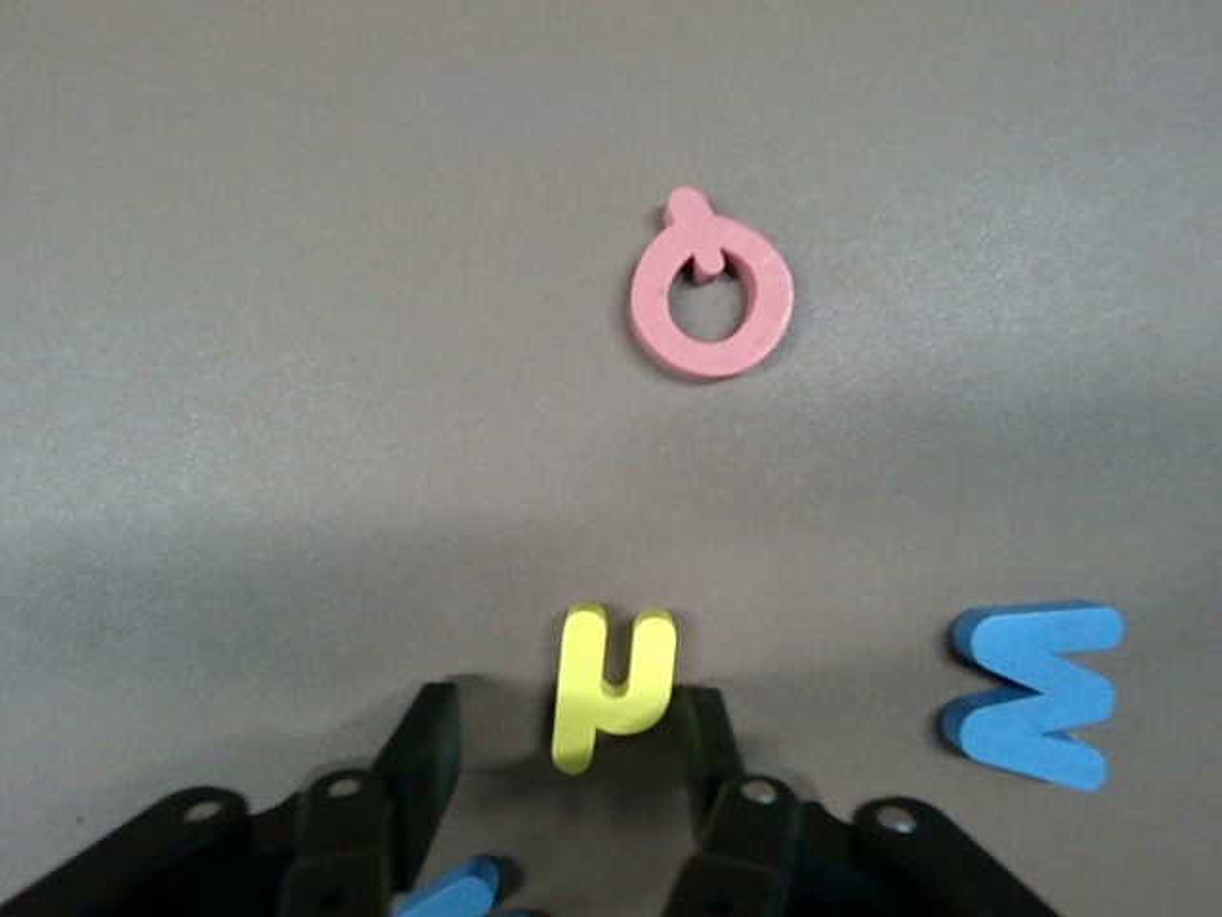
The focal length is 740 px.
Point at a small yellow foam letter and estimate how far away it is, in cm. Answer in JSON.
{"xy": [592, 705], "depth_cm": 15.1}
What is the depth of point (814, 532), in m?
0.159
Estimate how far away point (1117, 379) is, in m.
0.158
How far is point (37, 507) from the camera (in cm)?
15.6
